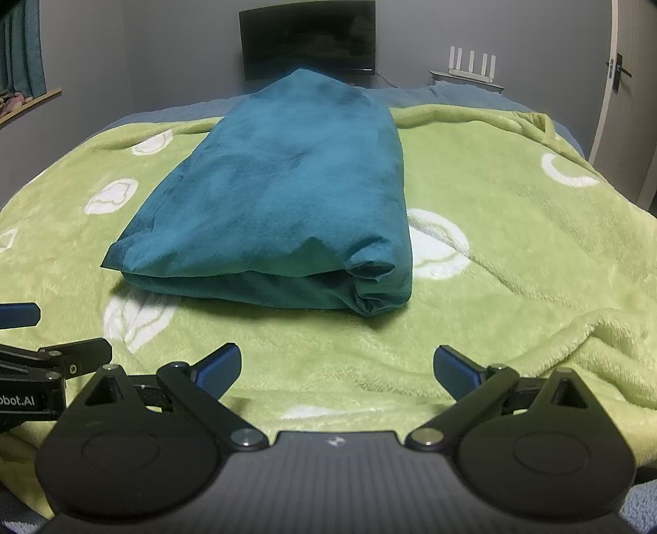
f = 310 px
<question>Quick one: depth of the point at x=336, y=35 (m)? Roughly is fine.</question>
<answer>Approx. 1.34 m</answer>
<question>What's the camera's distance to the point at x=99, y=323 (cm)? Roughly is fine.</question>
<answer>Approx. 24 cm</answer>
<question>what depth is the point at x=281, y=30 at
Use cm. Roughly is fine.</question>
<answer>Approx. 133 cm</answer>
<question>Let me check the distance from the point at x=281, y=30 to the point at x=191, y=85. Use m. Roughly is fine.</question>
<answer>Approx. 0.75 m</answer>
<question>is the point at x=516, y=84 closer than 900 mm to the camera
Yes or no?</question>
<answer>No</answer>
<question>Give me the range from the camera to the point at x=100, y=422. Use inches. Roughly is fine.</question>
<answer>Approx. 2 in</answer>
